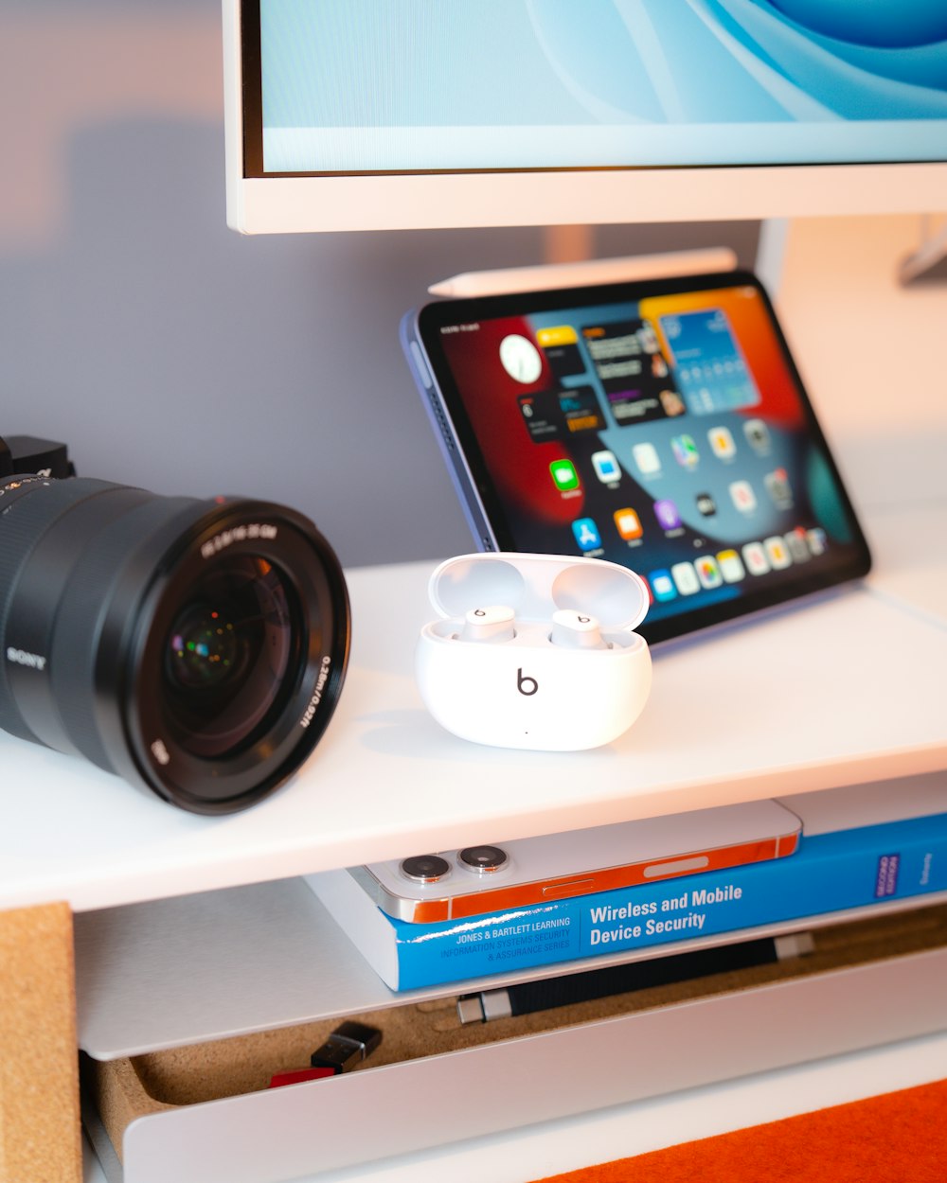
Query: From where this photo was taken, how far away is the open charging case lid?
Result: approximately 68.5 centimeters
Query: From end to end, how long is the white smartphone?
Result: approximately 15.1 centimeters
Query: How far does the camera sit from the white earbud case?
Result: approximately 64.5 centimeters
Query: Please check if the white earbud case's width goes beyond 5 centimeters. Return a boolean.
Result: true
Query: The length of the lens front glass is what?
Result: approximately 6.6 centimeters
